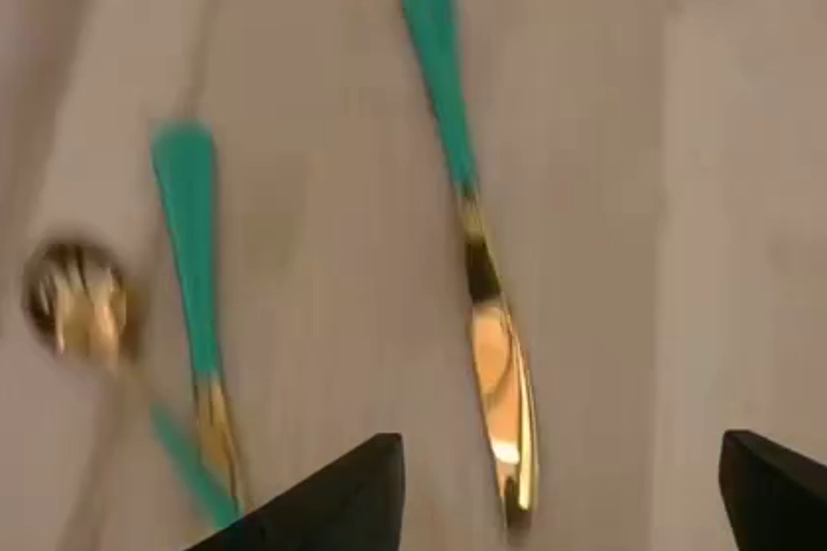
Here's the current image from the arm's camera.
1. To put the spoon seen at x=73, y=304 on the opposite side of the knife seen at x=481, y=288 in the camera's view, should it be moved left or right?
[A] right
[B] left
[A]
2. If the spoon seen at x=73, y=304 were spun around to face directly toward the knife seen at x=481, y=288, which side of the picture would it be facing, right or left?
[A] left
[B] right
[B]
